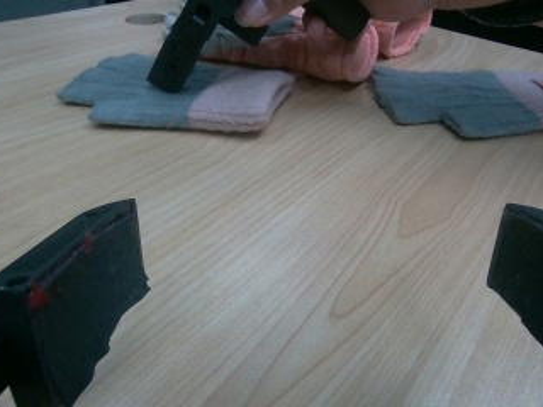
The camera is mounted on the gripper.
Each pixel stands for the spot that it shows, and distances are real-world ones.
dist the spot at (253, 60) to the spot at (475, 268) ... 24.2cm
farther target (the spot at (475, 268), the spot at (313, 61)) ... the spot at (313, 61)
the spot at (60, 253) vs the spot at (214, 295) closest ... the spot at (60, 253)
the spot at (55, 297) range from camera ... 6.3cm
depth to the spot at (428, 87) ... 29.1cm
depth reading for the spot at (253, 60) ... 31.6cm
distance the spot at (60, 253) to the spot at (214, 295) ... 8.7cm
